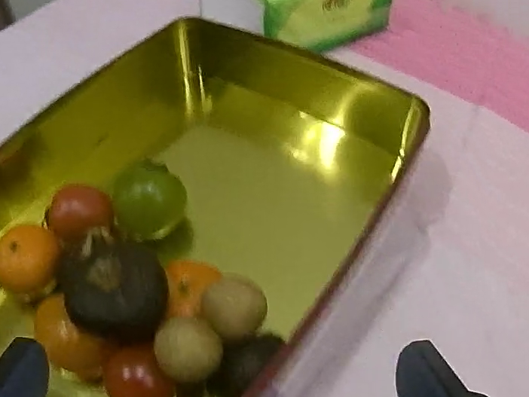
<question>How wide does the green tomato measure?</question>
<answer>3.6 centimetres</answer>
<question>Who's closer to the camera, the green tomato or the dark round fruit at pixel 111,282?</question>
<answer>The dark round fruit</answer>
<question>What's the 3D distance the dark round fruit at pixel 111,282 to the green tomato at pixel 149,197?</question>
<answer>6.3 centimetres</answer>
